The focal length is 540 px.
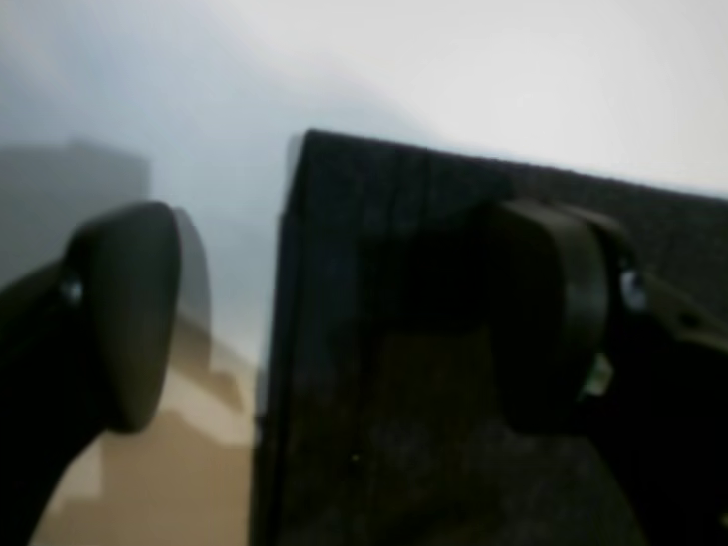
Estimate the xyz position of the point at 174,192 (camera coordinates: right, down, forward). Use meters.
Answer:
(-0.040, -0.017, 0.112)

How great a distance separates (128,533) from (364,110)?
11.9 cm

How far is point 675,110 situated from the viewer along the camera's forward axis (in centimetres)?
12.3

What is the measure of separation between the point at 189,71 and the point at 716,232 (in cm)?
12.1

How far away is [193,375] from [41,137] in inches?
2.40

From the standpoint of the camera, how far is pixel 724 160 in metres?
0.13

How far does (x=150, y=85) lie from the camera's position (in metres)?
0.11

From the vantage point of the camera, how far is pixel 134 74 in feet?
0.35

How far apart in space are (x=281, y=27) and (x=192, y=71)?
20 mm

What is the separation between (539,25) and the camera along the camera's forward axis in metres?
0.11

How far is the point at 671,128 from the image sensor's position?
0.12 m

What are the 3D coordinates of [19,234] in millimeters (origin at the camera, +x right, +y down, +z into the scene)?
(-75, -8, 114)

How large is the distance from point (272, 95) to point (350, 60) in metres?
0.02

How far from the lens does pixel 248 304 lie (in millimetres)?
119

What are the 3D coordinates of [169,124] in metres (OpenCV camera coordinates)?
(-0.040, -0.030, 0.108)

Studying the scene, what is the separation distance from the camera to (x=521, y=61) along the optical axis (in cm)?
11.4

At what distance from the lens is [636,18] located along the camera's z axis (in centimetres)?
11.6

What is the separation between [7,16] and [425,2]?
0.08 metres
